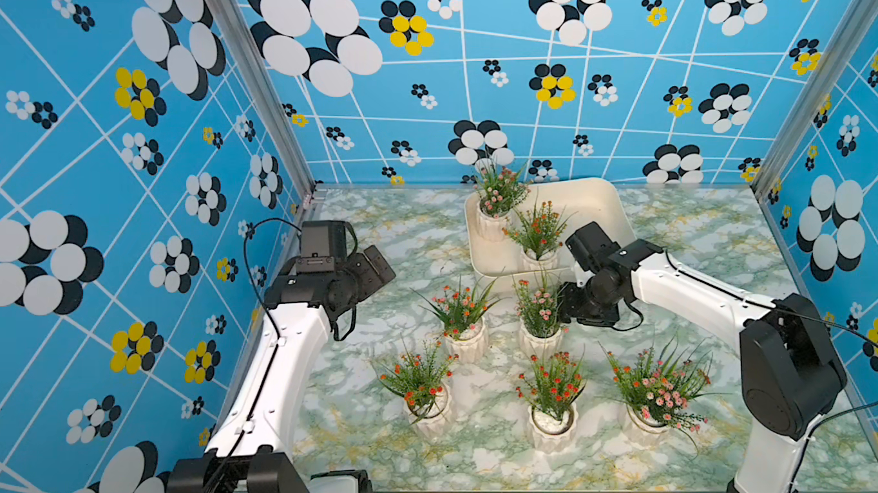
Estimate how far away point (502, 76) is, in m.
1.033
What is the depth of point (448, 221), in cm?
116.6
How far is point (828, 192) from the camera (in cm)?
100.8
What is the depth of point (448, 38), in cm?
96.7
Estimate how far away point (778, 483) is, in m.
0.592
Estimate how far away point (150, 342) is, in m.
0.734
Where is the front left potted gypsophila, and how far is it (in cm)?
(424, 380), 78.7 cm
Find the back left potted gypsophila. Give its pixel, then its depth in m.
(499, 190), 1.021 m
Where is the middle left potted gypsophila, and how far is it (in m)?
(462, 311), 0.851 m
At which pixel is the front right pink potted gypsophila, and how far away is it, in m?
(661, 392), 0.735 m
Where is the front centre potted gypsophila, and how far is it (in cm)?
(550, 389), 73.7 cm
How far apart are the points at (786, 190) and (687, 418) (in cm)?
71.2
